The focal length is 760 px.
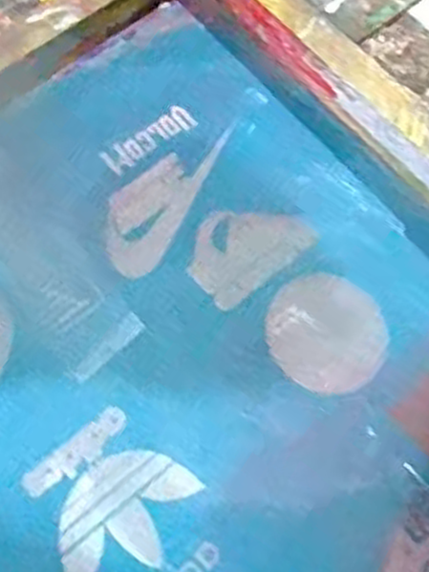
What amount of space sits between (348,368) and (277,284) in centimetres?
6.5

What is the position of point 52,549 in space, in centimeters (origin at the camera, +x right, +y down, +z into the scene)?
(-8.8, 13.9, 42.7)

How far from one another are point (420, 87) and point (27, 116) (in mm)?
415

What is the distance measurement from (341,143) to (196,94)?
0.106m

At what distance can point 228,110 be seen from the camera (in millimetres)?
520

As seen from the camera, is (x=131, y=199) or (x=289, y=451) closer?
(x=289, y=451)

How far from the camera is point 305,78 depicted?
1.712 feet

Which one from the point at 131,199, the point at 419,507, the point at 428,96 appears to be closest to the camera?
the point at 419,507

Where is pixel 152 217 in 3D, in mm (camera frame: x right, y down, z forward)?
(-41, -46, 493)

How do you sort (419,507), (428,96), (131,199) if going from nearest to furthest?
1. (419,507)
2. (131,199)
3. (428,96)

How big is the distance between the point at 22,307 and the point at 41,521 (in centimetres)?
12.2

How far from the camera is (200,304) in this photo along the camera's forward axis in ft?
1.557

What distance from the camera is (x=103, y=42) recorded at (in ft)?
1.735

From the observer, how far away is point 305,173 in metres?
0.508

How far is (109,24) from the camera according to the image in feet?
1.713

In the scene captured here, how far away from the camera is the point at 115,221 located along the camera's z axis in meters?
0.489

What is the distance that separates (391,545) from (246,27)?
0.339 metres

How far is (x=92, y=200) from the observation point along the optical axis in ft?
1.617

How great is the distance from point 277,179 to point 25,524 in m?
0.259

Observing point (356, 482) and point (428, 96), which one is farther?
point (428, 96)

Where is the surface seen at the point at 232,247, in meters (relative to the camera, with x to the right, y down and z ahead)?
(0.011, -0.026, 0.489)

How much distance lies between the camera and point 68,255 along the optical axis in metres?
0.479

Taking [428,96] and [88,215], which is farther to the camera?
[428,96]
